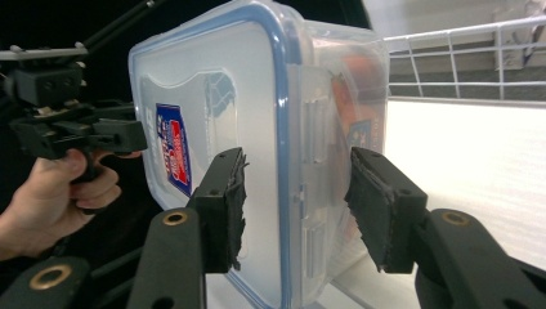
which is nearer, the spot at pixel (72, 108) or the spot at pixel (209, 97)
The spot at pixel (209, 97).

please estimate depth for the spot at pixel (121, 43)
Around 97.6cm.

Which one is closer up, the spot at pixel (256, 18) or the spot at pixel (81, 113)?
The spot at pixel (256, 18).

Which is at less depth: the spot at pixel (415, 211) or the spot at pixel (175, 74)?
The spot at pixel (415, 211).

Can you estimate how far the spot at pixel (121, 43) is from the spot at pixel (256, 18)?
Around 108.5cm.

